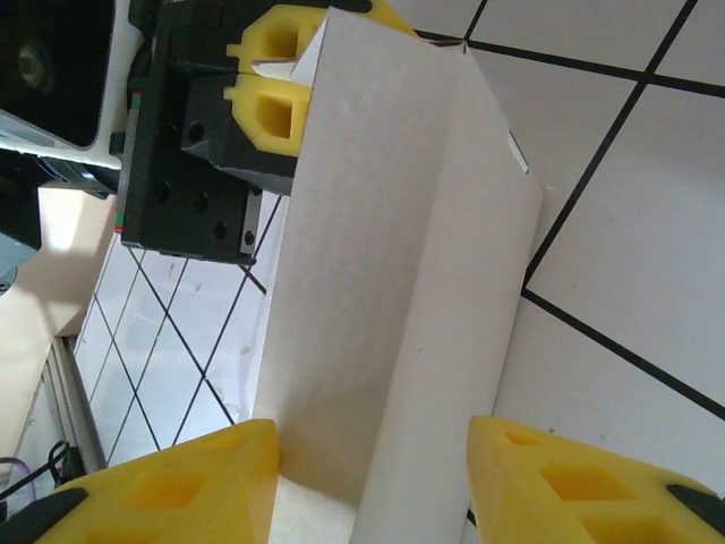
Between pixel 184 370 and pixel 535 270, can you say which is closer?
pixel 535 270

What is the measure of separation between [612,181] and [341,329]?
0.15 m

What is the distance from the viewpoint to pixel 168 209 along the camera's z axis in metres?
0.13

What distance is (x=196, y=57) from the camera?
12.0 centimetres

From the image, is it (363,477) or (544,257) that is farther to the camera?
(544,257)

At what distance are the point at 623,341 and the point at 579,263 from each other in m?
0.04

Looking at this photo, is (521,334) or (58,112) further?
(521,334)

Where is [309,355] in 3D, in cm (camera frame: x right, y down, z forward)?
(-1.1, 1.6, 9.3)

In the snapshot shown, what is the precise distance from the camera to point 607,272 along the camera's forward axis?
180 mm

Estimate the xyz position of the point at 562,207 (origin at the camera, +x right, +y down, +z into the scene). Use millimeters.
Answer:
(88, -30, 196)

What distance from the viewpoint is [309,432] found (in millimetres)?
93

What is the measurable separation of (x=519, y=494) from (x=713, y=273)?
14.2 centimetres

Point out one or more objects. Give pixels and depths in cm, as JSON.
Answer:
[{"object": "box", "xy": [385, 285], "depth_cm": 8.9}]

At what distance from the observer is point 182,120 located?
0.13 metres

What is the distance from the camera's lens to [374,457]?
0.09 metres

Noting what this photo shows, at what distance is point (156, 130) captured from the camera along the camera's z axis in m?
0.12

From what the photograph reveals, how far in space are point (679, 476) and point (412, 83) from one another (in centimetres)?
7.9

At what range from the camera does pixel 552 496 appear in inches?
2.39
